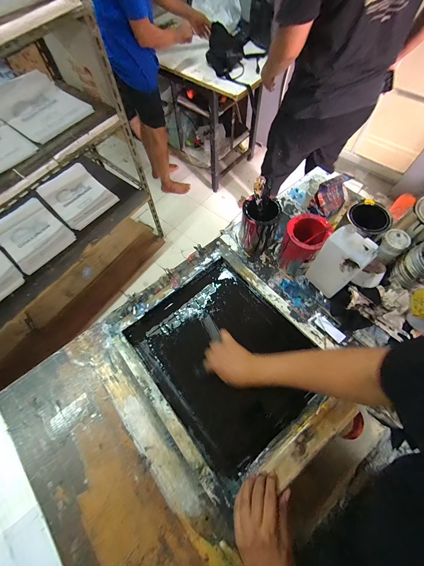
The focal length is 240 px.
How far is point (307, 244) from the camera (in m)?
0.61
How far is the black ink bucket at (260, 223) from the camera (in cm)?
71.5
